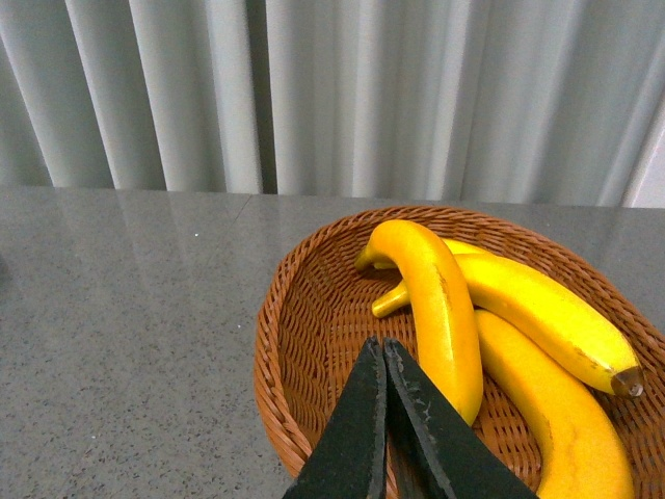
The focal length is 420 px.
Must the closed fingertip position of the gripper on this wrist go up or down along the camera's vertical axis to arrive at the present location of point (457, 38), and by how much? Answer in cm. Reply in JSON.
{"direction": "up", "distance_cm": 29.2}

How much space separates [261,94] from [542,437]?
52.2 centimetres

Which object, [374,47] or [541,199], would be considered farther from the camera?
[541,199]

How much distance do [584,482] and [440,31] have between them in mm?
515

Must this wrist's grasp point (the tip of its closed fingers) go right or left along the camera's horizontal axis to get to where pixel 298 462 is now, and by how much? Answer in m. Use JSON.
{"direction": "left", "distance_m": 0.023}

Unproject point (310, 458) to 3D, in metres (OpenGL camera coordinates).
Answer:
(-0.004, -0.031, -0.063)

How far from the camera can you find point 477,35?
0.518 metres

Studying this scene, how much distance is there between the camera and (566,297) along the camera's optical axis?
0.260 m

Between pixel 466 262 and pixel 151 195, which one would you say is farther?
pixel 151 195

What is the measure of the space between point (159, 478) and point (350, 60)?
511mm

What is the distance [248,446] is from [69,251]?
1.148 feet

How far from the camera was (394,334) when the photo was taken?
342 mm

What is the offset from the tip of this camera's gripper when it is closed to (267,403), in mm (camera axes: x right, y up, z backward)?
(-42, -54, -111)

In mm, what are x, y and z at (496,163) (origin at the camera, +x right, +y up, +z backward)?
(246, 137, -623)

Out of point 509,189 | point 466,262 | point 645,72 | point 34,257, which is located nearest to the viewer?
point 466,262

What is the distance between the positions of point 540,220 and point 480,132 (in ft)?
0.504

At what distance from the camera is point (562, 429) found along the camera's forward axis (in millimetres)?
220

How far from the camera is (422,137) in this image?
0.605m

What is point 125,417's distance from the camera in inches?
11.08

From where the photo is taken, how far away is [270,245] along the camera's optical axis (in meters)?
0.492

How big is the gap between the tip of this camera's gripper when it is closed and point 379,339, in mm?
238

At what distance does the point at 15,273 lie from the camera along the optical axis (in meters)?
0.432

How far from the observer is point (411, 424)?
7.1 centimetres

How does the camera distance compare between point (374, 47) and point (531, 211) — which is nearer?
point (374, 47)

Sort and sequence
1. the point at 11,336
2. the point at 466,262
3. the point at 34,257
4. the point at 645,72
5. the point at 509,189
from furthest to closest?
the point at 509,189 > the point at 645,72 > the point at 34,257 > the point at 11,336 > the point at 466,262

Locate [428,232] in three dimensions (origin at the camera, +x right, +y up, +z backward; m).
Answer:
(0.074, 0.017, -0.324)

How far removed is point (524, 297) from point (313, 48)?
0.440 meters
